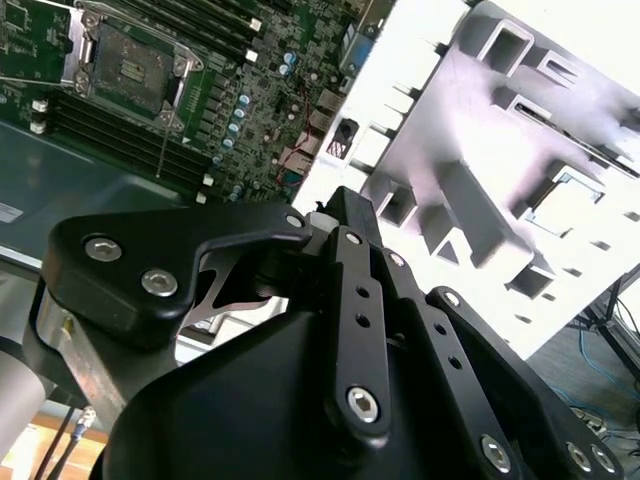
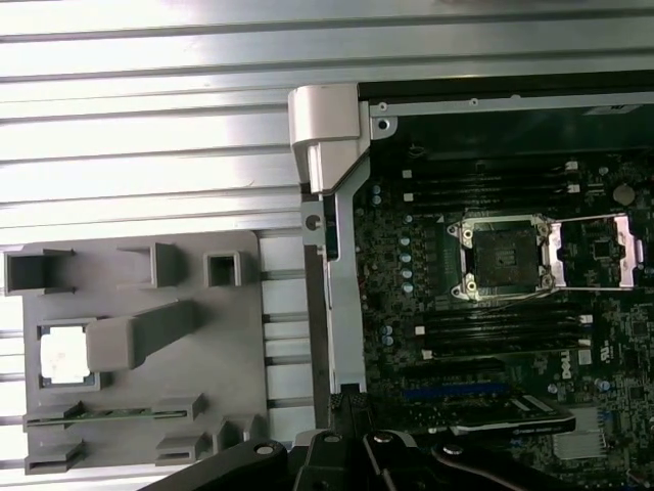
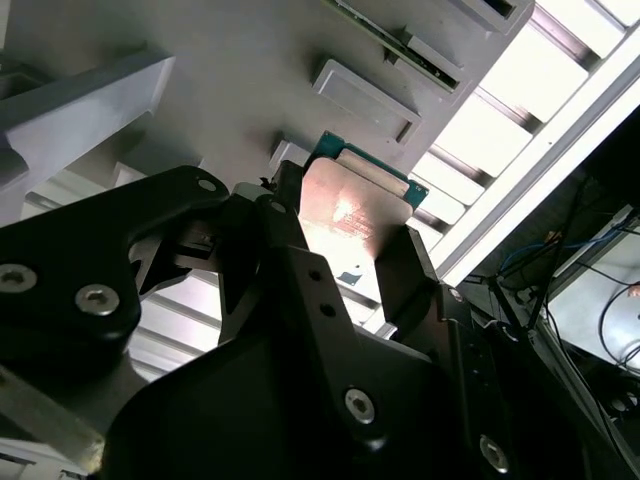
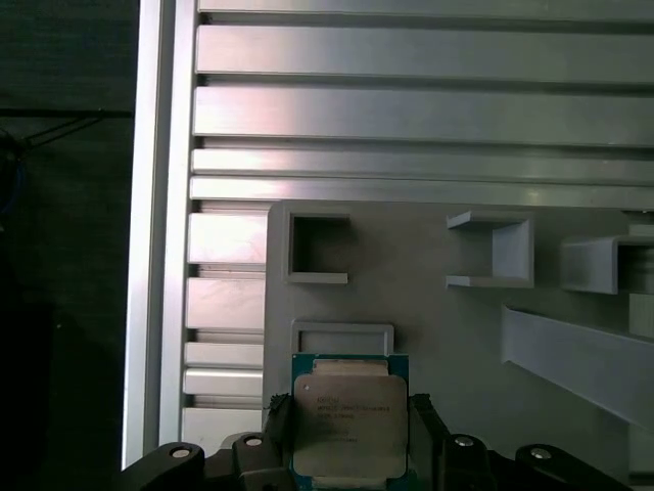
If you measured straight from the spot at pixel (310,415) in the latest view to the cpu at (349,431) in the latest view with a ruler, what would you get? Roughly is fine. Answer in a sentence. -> The direct distance between the spot at pixel (310,415) in the latest view and the cpu at (349,431) in the latest view works out to 16 mm.
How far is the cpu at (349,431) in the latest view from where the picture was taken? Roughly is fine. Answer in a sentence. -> As far as I can tell, the cpu at (349,431) in the latest view is 149 mm from the camera.
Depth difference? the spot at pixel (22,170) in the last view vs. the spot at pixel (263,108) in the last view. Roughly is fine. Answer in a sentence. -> The depth gap between the spot at pixel (263,108) in the last view and the farther spot at pixel (22,170) in the last view is 862 mm.
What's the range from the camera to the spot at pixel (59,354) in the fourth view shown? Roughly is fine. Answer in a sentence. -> The estimated depth of the spot at pixel (59,354) in the fourth view shown from the camera is 1087 mm.
